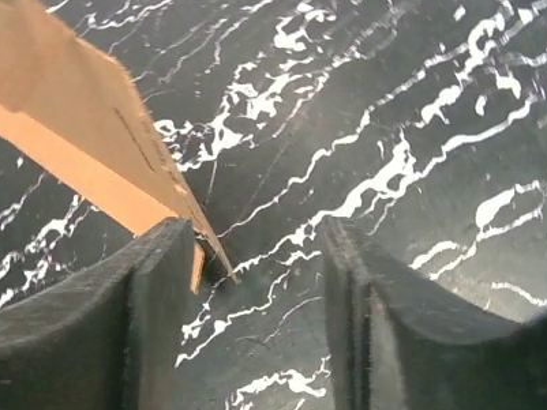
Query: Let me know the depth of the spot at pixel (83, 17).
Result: Maybe 453 mm.
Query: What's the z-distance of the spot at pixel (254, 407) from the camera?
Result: 296 mm from the camera.
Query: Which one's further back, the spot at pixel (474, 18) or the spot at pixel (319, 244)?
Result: My answer is the spot at pixel (474, 18).
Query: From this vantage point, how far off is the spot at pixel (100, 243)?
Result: I'd say 366 mm.
